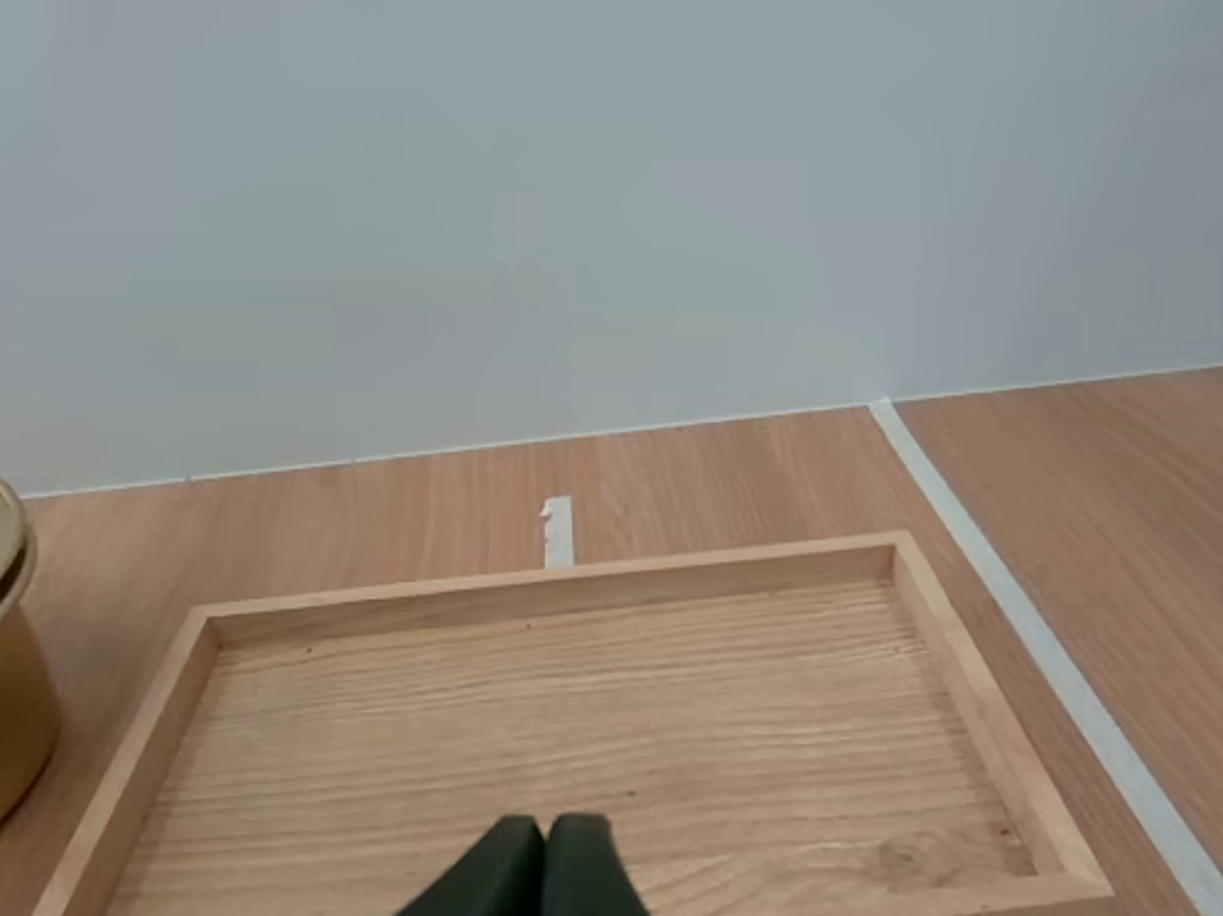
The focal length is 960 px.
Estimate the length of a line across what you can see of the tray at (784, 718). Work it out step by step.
True span ≈ 25.9 cm
Edges: (68, 846), (1031, 744)
Apparent span = √((1031 - 68)² + (846 - 744)²) = 968 px
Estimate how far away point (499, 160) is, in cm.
39.2
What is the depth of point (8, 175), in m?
0.38
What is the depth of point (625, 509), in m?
0.42
